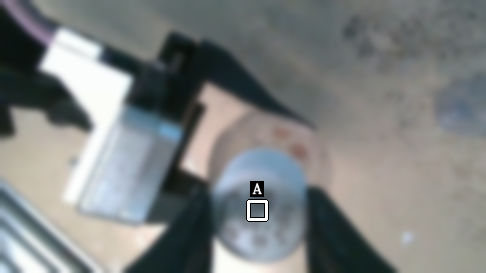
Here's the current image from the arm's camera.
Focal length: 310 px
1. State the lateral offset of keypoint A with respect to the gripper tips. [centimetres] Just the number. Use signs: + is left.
+0.1
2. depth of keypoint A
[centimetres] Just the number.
8.9
